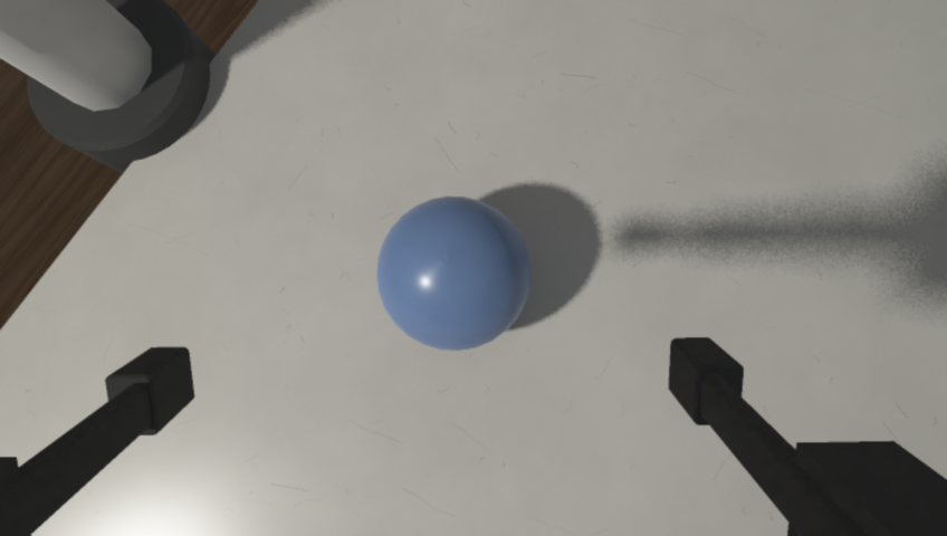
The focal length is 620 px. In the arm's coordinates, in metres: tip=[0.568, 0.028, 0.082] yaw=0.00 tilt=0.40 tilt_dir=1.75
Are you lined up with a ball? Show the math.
Ball: pixel (453, 273)
Where the gripper would land: (479, 376)
Offset right in the picture ≈ -0.004 m
Offset up in the picture ≈ 0.038 m
Picture right, in the arm's axes = (cos(yaw), sin(yaw)) = (cos(0.00), sin(0.00)) = (1.000, 0.000)
Picture up, in the arm's axes = (-sin(yaw), cos(yaw)) = (0.000, 1.000)
Move = offset right × picture right + offset up × picture up = -0.004 × (1.000, 0.000) + 0.038 × (0.000, 1.000) = (-0.004, 0.038) m
Goal = tip + move = (0.568, 0.028) + (-0.004, 0.038) = (0.564, 0.066) m
Distance to move = √((-0.004)² + 0.038²) = 0.038 m
Lined up (within 0.02 m)? 0.038 ≥ 0.02, so no
